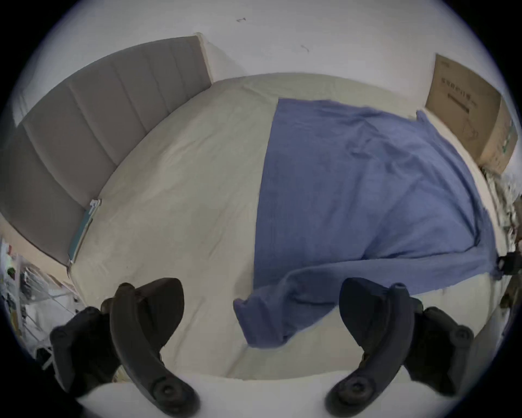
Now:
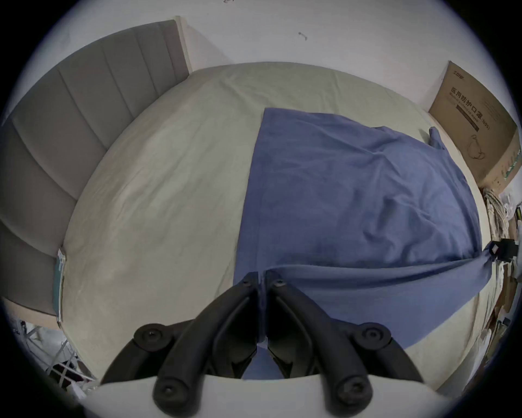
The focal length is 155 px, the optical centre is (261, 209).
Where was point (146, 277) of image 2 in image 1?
[192, 183]
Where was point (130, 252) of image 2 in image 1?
[178, 174]
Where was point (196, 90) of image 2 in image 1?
[222, 92]
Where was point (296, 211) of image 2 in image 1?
[302, 142]
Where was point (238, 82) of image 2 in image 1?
[255, 86]
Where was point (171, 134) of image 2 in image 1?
[210, 116]
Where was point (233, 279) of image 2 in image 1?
[262, 172]
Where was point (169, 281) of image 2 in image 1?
[213, 181]
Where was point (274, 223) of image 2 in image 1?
[288, 146]
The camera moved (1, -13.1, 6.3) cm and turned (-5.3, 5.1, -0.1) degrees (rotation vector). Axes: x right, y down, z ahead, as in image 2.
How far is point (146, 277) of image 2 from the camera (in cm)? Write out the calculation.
In image 1: (192, 183)
Lens distortion: too large to triangulate
Depth: about 13.1 cm
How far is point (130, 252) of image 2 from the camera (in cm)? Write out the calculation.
In image 1: (178, 174)
Lens distortion: too large to triangulate
Depth: about 14.3 cm
